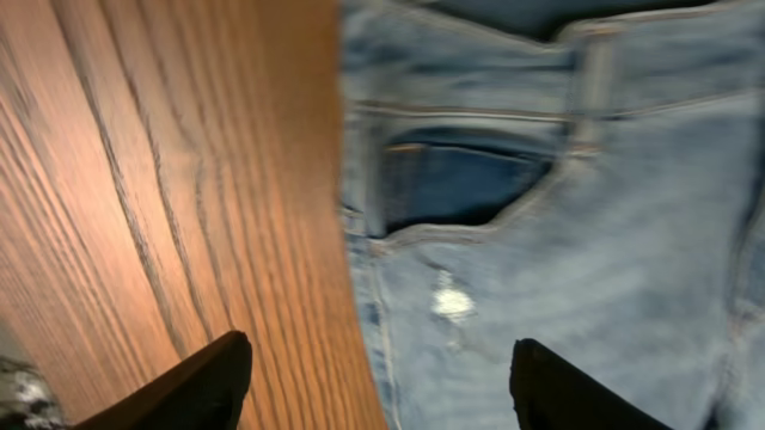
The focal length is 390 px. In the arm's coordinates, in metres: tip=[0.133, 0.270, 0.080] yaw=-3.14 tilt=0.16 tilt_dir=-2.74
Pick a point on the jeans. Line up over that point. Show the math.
Jeans: at (598, 275)
Where the gripper would land: (353, 212)
Gap right in the picture ≈ 0.135 m
Gap up in the picture ≈ -0.043 m
Picture right, in the arm's axes = (cos(yaw), sin(yaw)) = (cos(-3.14), sin(-3.14)) = (-1.000, -0.002)
Picture up, in the arm's axes = (-sin(yaw), cos(yaw)) = (0.002, -1.000)
Move = gap right · picture right + gap up · picture up = 0.135 · (-1.000, -0.002) + (-0.043) · (0.002, -1.000) = (-0.135, 0.043) m
Target = tip + move = (0.133, 0.270) + (-0.135, 0.043) = (-0.002, 0.313) m
Distance to move = √((-0.135)² + 0.043²) = 0.142 m
Lined up already (within 0.02 m)? 0.142 ≥ 0.02, so no
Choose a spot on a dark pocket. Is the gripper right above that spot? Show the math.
Dark pocket: at (460, 185)
Where the gripper would land: (353, 212)
Gap right in the picture ≈ 0.050 m
Gap up in the picture ≈ 0.012 m
Picture right, in the arm's axes = (cos(yaw), sin(yaw)) = (cos(-3.14), sin(-3.14)) = (-1.000, -0.002)
Picture up, in the arm's axes = (-sin(yaw), cos(yaw)) = (0.002, -1.000)
Move = gap right · picture right + gap up · picture up = 0.050 · (-1.000, -0.002) + 0.012 · (0.002, -1.000) = (-0.050, -0.012) m
Target = tip + move = (0.133, 0.270) + (-0.050, -0.012) = (0.083, 0.258) m
Distance to move = √((-0.050)² + (-0.012)²) = 0.051 m
Lined up (within 0.02 m)? 0.051 ≥ 0.02, so no
